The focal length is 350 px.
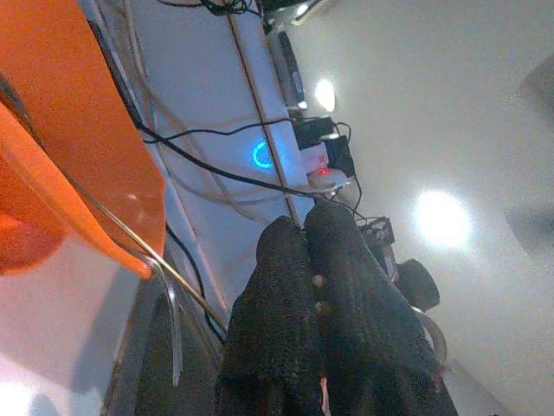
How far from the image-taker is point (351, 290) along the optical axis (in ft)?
0.213

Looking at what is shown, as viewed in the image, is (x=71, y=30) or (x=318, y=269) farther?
(x=71, y=30)

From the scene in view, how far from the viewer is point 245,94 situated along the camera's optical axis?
49.1 centimetres

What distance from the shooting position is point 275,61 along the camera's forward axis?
1.570 feet

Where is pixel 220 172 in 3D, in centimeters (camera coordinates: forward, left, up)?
(47.8, 8.0, 5.2)

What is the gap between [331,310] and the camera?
0.065 metres

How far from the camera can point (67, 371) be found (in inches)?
6.86

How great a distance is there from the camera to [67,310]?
193 mm

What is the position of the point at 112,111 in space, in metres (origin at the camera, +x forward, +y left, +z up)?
(0.234, 0.113, 0.067)

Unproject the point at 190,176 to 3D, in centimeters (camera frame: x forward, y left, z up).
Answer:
(52.1, 13.3, 5.1)

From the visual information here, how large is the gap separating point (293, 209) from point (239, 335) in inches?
19.56

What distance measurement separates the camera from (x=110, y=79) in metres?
0.235

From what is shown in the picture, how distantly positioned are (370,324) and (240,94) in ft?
1.549

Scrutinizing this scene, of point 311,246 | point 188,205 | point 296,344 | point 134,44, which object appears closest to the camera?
point 296,344

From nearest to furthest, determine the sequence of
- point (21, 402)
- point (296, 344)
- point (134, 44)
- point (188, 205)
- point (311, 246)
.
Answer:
point (296, 344) → point (311, 246) → point (21, 402) → point (134, 44) → point (188, 205)

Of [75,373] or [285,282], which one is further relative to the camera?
[75,373]

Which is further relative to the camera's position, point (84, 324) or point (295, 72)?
point (295, 72)

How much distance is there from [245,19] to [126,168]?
33.0 centimetres

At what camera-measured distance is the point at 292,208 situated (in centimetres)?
55.8

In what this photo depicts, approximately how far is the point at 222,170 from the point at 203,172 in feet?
0.092

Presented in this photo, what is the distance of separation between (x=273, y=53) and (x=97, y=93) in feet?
0.998

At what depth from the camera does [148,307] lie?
1.026 ft
